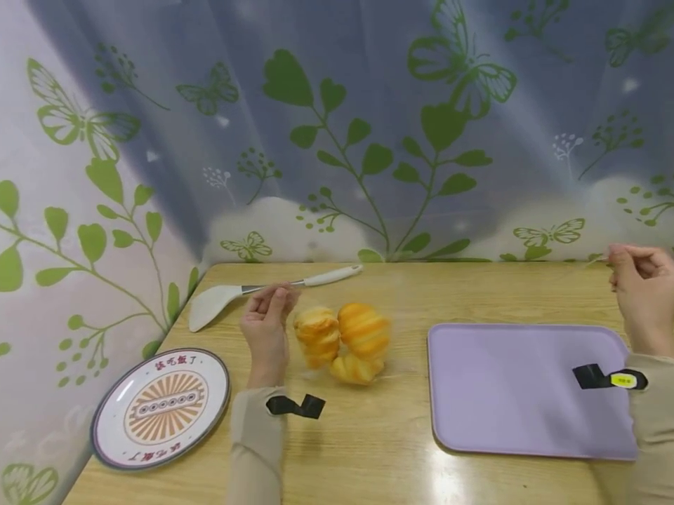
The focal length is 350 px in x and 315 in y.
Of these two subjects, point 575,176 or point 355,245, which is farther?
point 355,245

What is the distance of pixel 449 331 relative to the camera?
0.586 metres

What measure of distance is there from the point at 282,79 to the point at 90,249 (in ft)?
1.270

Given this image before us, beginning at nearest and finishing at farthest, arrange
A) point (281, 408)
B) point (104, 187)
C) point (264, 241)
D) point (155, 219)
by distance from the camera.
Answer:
point (281, 408), point (104, 187), point (155, 219), point (264, 241)

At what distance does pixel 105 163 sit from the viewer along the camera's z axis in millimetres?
582

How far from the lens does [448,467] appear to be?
444 mm

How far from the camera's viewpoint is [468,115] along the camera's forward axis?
1.545ft

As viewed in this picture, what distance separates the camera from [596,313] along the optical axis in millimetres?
575

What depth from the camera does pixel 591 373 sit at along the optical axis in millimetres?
359

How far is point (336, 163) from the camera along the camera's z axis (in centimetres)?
59.4

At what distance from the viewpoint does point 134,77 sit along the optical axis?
55.2 centimetres

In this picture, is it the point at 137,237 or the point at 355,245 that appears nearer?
the point at 137,237

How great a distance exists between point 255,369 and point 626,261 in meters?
0.451

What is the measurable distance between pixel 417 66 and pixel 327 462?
581mm

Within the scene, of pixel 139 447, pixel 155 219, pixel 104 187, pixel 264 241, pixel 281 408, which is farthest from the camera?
pixel 264 241

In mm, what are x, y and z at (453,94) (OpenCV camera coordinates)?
(153, -231, 454)

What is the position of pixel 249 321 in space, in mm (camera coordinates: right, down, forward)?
(-110, 97, 457)

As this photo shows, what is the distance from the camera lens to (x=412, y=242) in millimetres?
697

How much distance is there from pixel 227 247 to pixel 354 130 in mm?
425

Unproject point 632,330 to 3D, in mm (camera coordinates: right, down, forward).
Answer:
(311, 91, 351)

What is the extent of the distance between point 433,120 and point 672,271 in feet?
1.126

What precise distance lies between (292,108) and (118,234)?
350 millimetres

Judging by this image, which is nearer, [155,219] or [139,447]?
[139,447]
